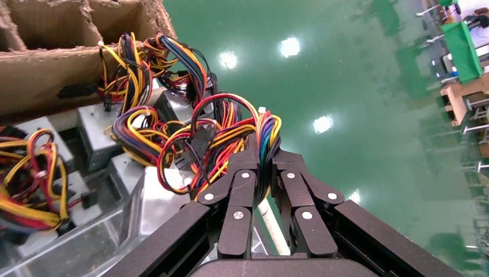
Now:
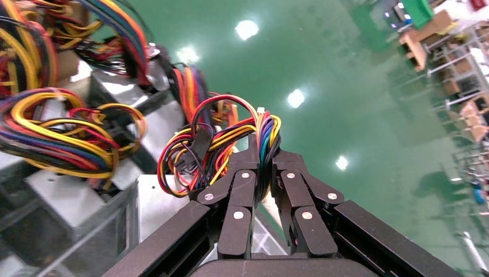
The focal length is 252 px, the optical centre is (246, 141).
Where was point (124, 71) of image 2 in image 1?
[185, 95]
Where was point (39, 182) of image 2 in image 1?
[119, 162]
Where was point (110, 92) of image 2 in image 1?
[173, 108]
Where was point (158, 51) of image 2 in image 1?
[212, 84]
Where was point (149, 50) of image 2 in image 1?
[207, 83]
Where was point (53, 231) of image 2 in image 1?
[108, 194]
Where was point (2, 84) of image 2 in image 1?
[115, 96]
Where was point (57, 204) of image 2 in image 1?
[126, 179]
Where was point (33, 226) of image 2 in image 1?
[97, 188]
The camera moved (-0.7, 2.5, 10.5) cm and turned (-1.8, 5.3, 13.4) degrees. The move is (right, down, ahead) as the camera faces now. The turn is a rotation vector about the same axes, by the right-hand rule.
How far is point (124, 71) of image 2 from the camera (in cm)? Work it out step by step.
Match in image 1: (185, 95)
Lens distortion: small
Corrected for the turn = (185, 95) rotated by (1.8, -5.3, -13.4) degrees = (149, 104)
Shift in y = 104 - 71 = 33 px
Pixels from centre = 104 - 141 = -37 px
Depth = (focal length × move down - pixels from centre × move ahead) / shift = (252 × 2.5 - (-37) × 10.5) / 33 = (630 - (-388.5)) / 33 = 1018.5 / 33 = 30.9 cm
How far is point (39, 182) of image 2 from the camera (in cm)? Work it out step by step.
Match in image 1: (119, 162)
Lens distortion: small
Corrected for the turn = (119, 162) rotated by (1.8, -5.3, -13.4) degrees = (97, 188)
Shift in x = 97 - 39 = 58 px
Pixels from centre = 97 - 246 = -149 px
Depth = (focal length × move right - pixels from centre × move ahead) / shift = (252 × (-0.7) - (-149) × 10.5) / 58 = (-176.4 - (-1564.5)) / 58 = 1388.1 / 58 = 23.9 cm
